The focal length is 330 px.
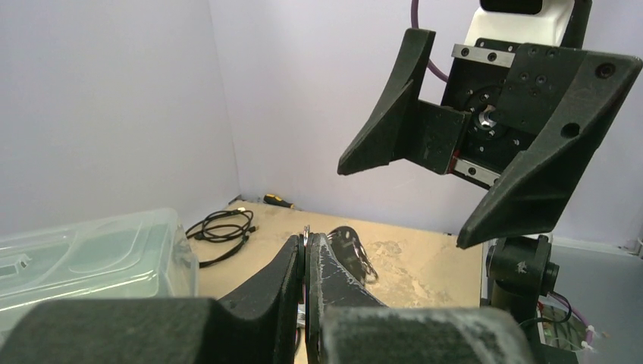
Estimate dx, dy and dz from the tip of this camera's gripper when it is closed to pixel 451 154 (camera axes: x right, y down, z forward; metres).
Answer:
(0.101, -0.046, 0.095)

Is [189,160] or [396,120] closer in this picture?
[396,120]

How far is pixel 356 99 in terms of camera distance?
0.815 metres

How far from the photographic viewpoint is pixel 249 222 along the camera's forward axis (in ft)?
2.827

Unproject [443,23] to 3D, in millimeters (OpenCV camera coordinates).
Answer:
(243, -330, 671)

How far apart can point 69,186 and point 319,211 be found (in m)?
0.604

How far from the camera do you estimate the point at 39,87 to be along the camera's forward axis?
0.570m

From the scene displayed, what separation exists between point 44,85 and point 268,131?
0.512 metres

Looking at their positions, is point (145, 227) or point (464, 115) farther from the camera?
point (145, 227)

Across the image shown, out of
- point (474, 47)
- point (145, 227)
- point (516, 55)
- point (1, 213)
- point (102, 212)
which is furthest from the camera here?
point (102, 212)

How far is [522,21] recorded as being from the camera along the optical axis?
0.706 ft

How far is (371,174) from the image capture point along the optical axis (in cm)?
87.0

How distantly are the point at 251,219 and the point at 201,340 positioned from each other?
873 mm

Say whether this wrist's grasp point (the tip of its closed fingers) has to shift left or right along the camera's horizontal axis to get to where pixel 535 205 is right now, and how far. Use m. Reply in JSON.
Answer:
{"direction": "right", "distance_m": 0.130}

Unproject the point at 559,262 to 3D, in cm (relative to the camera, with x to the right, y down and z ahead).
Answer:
(46.6, 15.8, 64.5)

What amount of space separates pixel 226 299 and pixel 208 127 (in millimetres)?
932

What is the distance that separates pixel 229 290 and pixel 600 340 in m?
0.614

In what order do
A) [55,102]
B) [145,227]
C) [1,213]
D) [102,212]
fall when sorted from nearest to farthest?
[145,227] → [1,213] → [55,102] → [102,212]

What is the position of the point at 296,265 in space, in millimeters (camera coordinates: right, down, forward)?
(-10, 26, 106)

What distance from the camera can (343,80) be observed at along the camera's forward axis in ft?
2.661

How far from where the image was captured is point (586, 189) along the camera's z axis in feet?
2.199

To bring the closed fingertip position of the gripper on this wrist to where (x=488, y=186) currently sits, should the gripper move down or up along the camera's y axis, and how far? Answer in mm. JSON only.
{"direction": "up", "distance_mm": 23}

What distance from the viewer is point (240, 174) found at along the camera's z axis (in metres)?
1.076

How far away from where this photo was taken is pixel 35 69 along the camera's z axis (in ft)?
1.846

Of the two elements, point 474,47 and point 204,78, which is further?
point 204,78

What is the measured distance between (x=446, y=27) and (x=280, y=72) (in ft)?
1.396

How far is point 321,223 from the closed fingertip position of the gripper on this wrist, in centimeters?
72.8
